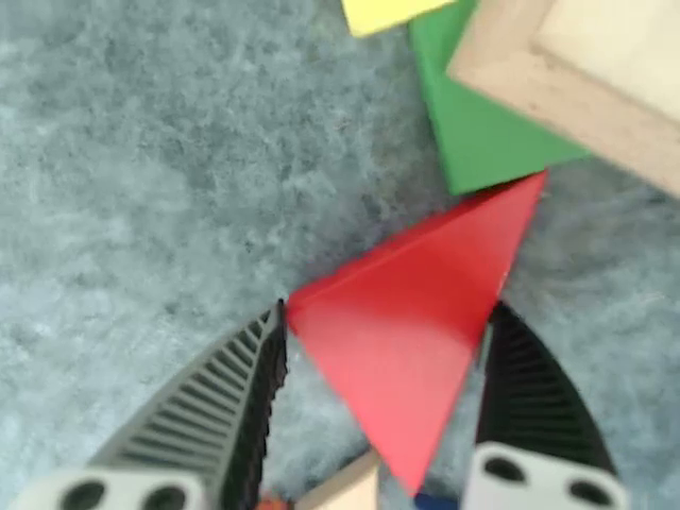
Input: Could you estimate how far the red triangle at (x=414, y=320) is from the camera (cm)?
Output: 11.0 centimeters
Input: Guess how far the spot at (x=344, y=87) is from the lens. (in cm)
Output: 10.7 centimeters
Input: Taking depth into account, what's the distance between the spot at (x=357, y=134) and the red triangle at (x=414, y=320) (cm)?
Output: 4.4 centimeters
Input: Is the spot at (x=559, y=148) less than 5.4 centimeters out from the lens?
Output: No
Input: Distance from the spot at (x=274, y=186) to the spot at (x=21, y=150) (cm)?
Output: 6.4 centimeters
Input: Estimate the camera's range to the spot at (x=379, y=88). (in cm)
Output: 10.6 centimeters
